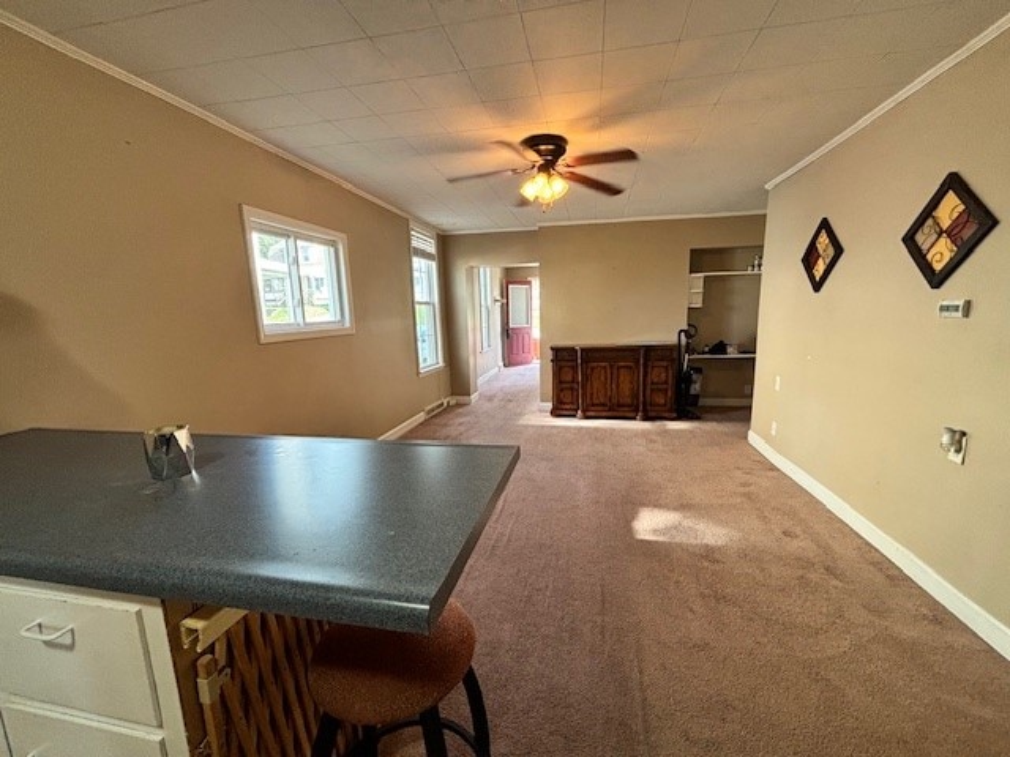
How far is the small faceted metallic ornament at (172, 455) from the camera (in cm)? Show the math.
Edges: (168, 426), (168, 479)
Physical size ≈ 13.7 cm
Apparent size = 479 - 426 = 53 px
Focal length ≈ 430 px
Depth = focal length · physical size / apparent size = 430 · 13.7 / 53 = 111.2 cm
